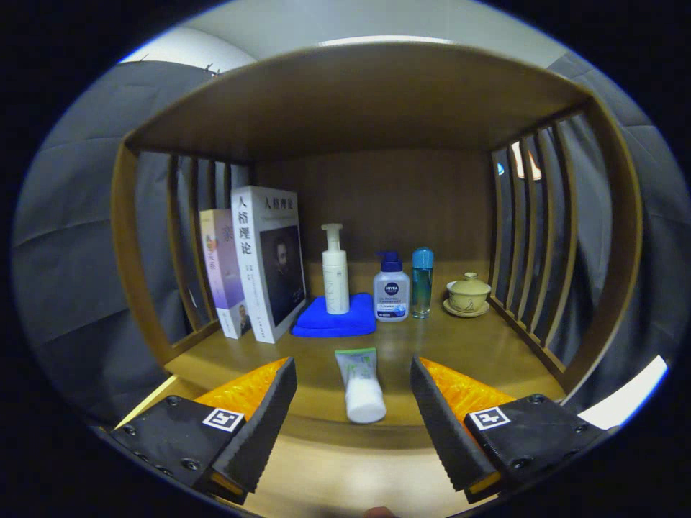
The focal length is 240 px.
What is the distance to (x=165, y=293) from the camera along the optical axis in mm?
621

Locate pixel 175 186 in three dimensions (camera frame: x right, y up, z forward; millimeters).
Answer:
(-269, 133, 283)

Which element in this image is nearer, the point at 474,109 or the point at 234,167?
the point at 474,109

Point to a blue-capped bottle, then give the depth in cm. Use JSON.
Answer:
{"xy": [422, 283], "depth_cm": 38.9}

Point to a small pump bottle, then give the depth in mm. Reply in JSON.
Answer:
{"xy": [391, 295], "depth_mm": 383}

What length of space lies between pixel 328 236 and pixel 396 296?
166 mm

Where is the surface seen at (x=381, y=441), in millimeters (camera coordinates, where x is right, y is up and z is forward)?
(29, -187, 147)

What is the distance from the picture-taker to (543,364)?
19.4 centimetres

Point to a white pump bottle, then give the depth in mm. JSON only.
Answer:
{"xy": [335, 270], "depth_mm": 401}

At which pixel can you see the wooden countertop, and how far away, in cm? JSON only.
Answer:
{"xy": [466, 352], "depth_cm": 27.2}

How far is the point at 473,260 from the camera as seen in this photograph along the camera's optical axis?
1.499ft

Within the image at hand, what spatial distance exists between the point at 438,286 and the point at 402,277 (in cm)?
15.1

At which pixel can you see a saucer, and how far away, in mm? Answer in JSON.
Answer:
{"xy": [468, 313], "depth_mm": 375}

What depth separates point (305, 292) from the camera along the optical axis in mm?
521

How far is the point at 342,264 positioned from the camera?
16.01 inches

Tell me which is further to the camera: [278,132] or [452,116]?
[278,132]

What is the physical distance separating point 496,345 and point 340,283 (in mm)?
282

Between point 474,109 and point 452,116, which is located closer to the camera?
point 474,109

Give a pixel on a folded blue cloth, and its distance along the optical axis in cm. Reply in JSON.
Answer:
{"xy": [334, 321], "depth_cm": 36.4}

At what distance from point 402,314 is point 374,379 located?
0.196 meters

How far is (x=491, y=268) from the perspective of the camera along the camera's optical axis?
17.08 inches

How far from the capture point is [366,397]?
175 millimetres

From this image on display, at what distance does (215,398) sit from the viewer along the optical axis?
0.262ft
